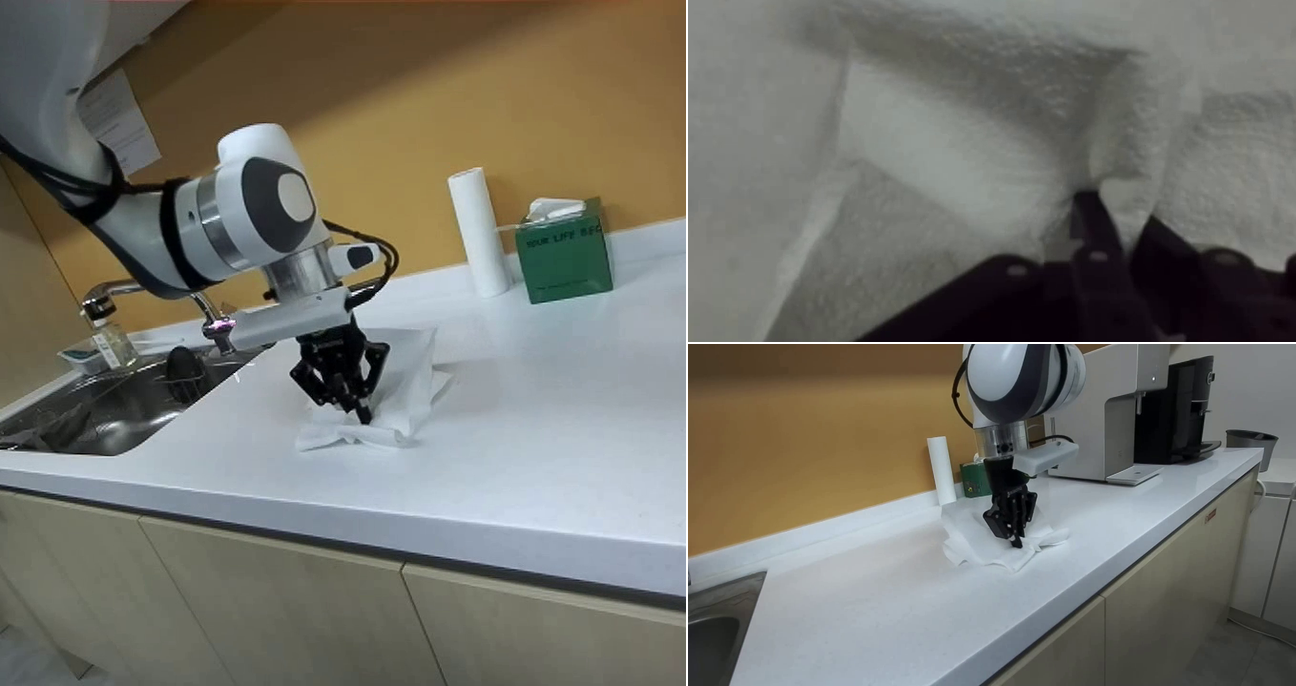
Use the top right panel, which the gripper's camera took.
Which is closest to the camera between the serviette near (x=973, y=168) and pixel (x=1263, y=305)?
The closer one is pixel (x=1263, y=305).
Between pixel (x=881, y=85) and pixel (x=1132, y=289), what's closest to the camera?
pixel (x=1132, y=289)
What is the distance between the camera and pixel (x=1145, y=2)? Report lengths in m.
It's roughly 0.151 meters from the lens.
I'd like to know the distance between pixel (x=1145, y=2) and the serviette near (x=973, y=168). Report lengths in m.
About 0.064 meters, straight-line.
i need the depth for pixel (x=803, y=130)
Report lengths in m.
Roughly 0.166 meters from the viewpoint.
